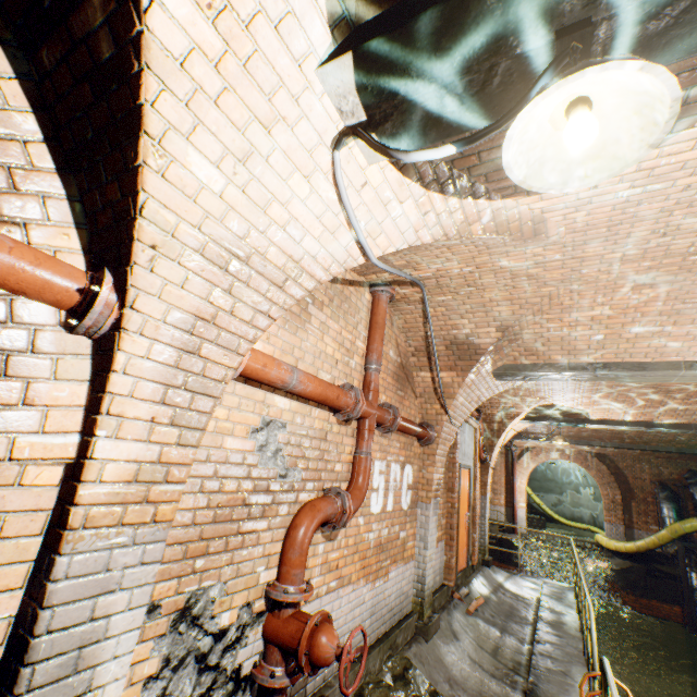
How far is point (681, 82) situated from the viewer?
1580 millimetres

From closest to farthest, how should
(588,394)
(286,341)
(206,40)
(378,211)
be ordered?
(206,40) < (378,211) < (286,341) < (588,394)

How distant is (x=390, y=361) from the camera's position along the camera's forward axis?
482cm

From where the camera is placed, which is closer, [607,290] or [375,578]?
[607,290]

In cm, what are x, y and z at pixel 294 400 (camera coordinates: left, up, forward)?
(46, -45, 300)

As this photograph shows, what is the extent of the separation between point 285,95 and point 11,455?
185 centimetres

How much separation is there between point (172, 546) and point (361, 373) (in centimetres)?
251

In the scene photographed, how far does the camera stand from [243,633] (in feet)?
7.95

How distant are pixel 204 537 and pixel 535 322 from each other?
435 cm

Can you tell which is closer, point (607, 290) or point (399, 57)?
point (399, 57)

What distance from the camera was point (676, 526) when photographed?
12.3 meters

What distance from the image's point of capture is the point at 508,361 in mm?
5453

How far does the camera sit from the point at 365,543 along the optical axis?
400cm

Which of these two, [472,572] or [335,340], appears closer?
[335,340]

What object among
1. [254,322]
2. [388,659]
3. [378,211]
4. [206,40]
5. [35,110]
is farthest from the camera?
[388,659]

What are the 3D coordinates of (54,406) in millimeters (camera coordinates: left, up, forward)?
(1219, -242, 1447)

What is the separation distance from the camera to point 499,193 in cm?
250

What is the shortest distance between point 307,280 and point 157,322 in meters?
0.94

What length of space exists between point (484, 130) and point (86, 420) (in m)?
2.07

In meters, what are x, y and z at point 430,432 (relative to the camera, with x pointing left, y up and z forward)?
(-1.31, -1.35, 5.56)

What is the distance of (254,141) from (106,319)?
104 centimetres

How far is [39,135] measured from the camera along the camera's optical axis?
144cm

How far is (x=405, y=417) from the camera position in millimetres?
5238
